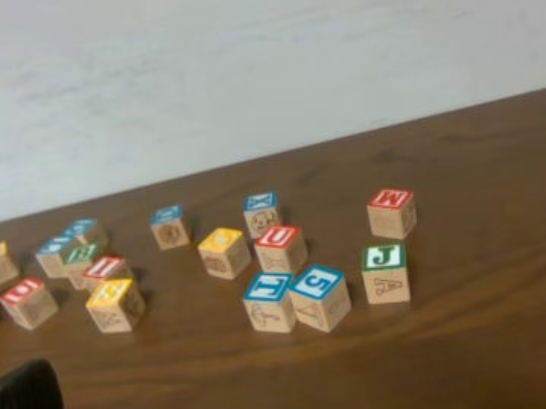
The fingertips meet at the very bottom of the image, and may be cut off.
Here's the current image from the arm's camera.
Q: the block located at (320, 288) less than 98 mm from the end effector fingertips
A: No.
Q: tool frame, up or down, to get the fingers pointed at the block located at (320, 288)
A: Down.
